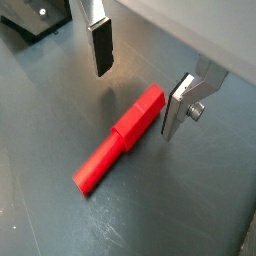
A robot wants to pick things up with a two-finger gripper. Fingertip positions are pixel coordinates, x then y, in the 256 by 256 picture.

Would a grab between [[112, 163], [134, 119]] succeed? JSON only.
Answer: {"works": false, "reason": "too_narrow"}

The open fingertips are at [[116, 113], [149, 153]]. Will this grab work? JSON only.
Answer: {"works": true}

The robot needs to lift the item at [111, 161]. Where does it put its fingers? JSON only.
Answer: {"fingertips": [[109, 122], [140, 159]]}

